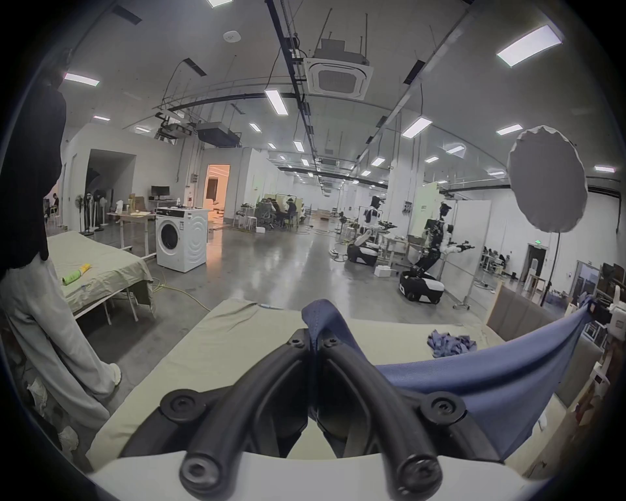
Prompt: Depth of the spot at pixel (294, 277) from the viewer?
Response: ~2.8 m

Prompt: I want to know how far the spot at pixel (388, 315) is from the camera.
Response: ~2.0 m

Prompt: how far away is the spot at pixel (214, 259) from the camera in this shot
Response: ~2.9 m

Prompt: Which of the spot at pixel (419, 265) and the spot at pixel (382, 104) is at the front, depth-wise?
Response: the spot at pixel (419, 265)

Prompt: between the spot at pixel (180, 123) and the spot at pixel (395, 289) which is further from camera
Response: the spot at pixel (180, 123)

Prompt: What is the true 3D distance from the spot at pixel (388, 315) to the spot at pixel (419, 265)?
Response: ~1.1 m

